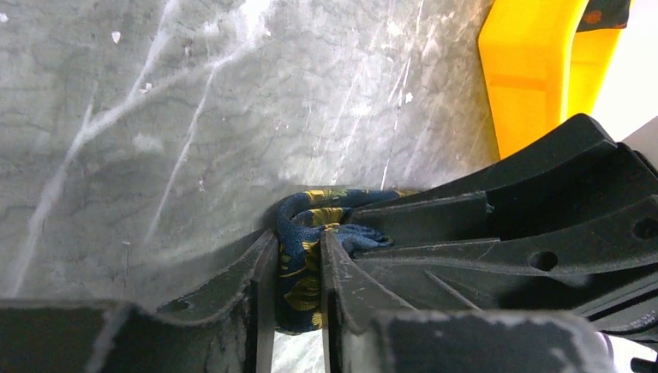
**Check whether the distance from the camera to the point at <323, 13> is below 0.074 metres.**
No.

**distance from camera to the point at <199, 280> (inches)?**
5 inches.

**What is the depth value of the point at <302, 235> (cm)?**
I'd estimate 14 centimetres.

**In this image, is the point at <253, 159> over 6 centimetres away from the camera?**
Yes.

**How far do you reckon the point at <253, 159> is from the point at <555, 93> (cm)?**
23 centimetres

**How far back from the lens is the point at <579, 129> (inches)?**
The depth is 7 inches.

